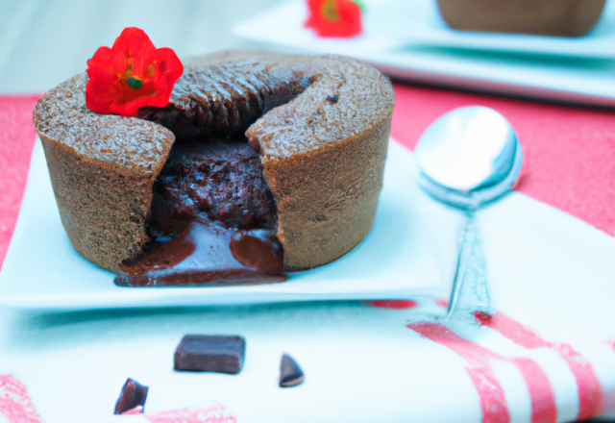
The real width of the silver spoon seen at (468, 185) is roughly 25 millimeters.
In camera coordinates, the silver spoon seen at (468, 185) has a depth of 191 millimeters.
Along the camera's viewing axis, the small chocolate piece seen at (209, 354) is 144 millimeters out.
At full length, the chocolate lava cake seen at (224, 170) measures close to 75 millimeters.
